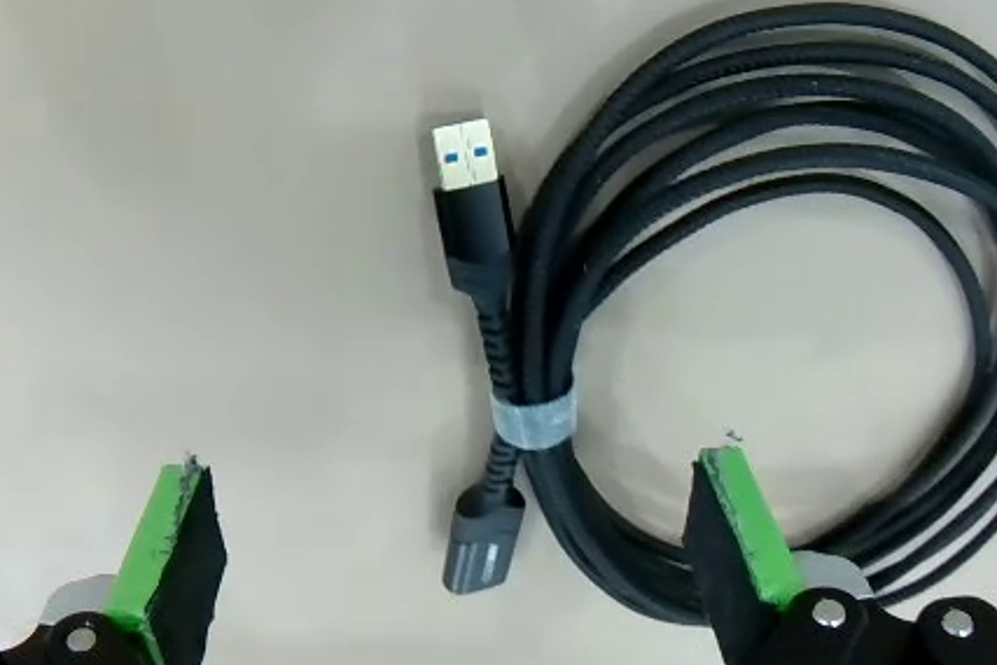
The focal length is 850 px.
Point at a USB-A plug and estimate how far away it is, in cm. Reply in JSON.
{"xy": [463, 169], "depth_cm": 16.4}
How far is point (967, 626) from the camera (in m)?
0.086
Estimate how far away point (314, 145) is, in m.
0.170
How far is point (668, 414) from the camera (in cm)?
19.5
